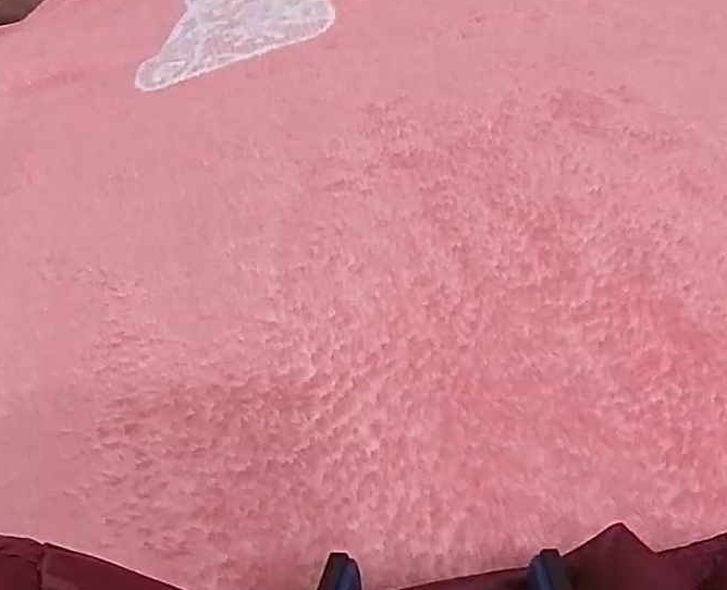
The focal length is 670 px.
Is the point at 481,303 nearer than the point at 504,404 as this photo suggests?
No

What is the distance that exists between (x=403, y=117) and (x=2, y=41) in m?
0.351

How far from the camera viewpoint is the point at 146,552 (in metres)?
0.138

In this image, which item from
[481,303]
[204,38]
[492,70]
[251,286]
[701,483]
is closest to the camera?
[701,483]

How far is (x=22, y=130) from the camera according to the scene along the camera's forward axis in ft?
1.051

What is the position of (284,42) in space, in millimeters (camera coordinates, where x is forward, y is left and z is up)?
(308, 40, 123)

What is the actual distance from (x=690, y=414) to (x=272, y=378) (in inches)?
3.92

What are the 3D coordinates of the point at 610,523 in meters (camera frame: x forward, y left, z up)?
(0.119, -0.048, -0.044)

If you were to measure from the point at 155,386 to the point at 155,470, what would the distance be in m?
0.026

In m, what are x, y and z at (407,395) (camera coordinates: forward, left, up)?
(0.152, -0.010, -0.023)

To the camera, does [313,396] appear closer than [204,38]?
Yes

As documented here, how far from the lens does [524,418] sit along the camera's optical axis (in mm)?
141

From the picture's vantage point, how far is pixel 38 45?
0.396m

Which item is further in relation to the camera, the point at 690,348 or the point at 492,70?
the point at 492,70

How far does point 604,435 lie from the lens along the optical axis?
13.3cm

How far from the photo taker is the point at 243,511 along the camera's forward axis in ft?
0.460

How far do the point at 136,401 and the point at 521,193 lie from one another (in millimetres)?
124

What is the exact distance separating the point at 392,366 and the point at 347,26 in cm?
20.8

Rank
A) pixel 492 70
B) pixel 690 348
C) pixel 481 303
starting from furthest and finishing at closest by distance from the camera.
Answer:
pixel 492 70 → pixel 481 303 → pixel 690 348

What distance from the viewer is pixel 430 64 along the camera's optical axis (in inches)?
10.29

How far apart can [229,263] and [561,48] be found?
16.1cm

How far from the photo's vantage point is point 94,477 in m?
0.156

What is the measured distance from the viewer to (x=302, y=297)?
0.598 feet
